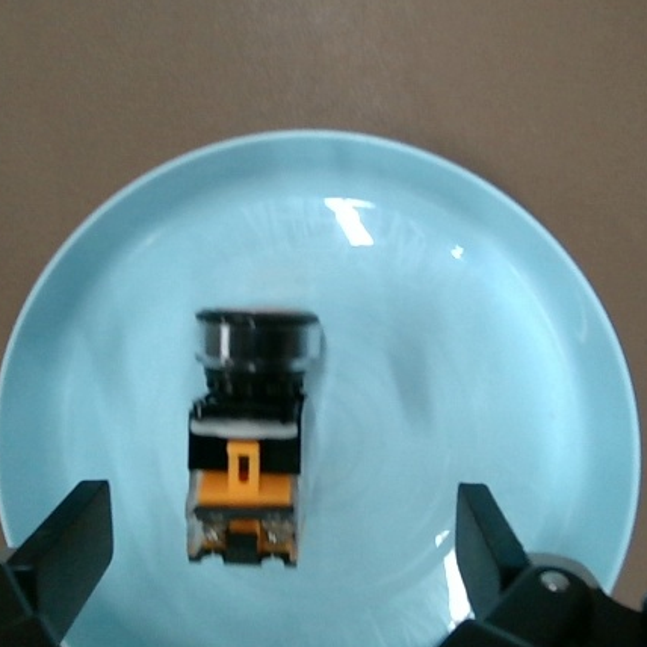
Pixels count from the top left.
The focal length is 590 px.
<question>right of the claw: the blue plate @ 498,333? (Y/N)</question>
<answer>Y</answer>
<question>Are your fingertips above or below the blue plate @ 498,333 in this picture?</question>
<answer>below</answer>
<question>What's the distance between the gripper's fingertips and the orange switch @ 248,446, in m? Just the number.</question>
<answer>0.028</answer>
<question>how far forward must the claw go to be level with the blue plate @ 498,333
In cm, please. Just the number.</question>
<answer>1.7</answer>
